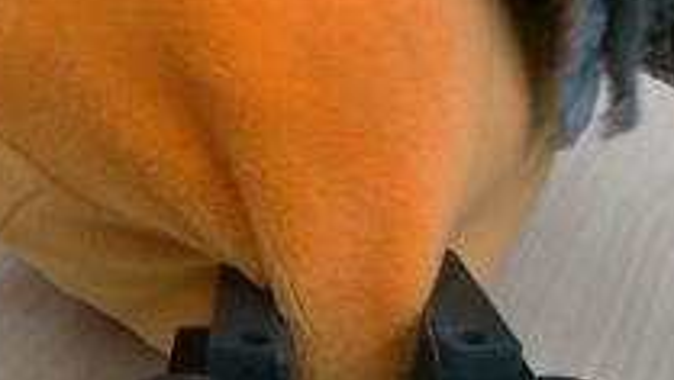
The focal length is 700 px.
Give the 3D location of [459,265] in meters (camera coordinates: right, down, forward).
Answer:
(0.016, 0.010, 0.096)

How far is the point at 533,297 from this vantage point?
8.28 inches

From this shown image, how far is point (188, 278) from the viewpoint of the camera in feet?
0.322

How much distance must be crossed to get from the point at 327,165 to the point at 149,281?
0.039 metres

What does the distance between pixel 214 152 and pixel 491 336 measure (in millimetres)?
37

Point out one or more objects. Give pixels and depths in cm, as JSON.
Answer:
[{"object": "orange cloth", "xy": [269, 130], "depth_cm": 7.5}]

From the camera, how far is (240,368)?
7.5 centimetres

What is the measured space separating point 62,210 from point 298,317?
0.115 ft

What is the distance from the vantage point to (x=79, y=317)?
14.5 centimetres

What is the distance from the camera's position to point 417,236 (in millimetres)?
80

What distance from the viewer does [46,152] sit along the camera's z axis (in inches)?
3.21

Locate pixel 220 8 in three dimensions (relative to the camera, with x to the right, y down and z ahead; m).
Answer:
(-0.012, -0.018, 0.070)

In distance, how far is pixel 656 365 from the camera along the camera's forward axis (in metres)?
0.214

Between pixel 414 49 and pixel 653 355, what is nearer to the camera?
pixel 414 49

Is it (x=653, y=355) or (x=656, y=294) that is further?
(x=656, y=294)

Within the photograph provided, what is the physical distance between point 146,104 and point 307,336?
3.3 centimetres

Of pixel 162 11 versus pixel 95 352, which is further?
pixel 95 352

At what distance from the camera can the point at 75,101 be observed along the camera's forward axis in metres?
0.075
